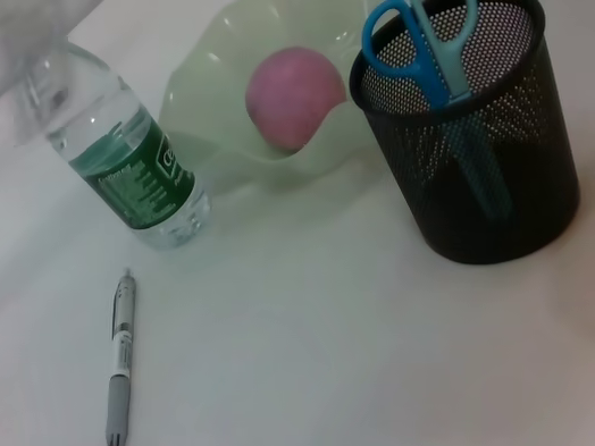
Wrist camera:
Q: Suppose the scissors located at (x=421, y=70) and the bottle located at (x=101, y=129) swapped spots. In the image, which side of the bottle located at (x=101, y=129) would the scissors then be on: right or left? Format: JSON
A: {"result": "left"}
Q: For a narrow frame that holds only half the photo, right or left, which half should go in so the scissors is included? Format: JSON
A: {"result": "right"}
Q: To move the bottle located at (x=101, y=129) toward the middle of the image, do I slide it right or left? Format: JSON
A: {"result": "right"}
